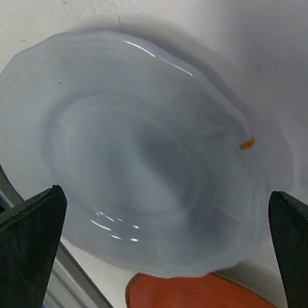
1. Please check if the pale blue-grey plate near (x=135, y=170)'s width goes beyond 10 inches. Yes or no?
No
